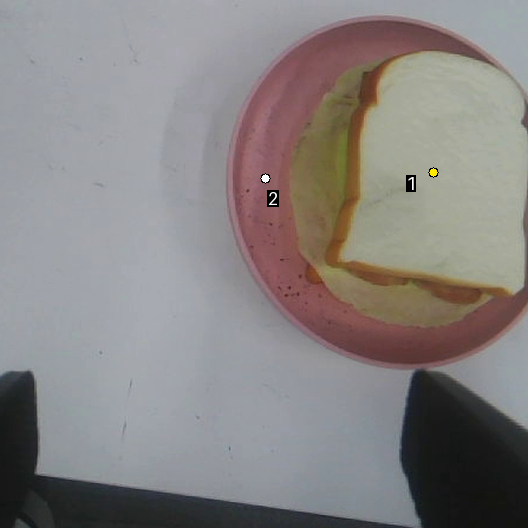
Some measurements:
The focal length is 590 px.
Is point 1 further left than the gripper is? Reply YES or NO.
NO

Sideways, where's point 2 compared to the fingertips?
Right by 3.1 centimetres

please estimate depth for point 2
36.0 centimetres

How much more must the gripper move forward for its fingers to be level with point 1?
21.9 centimetres

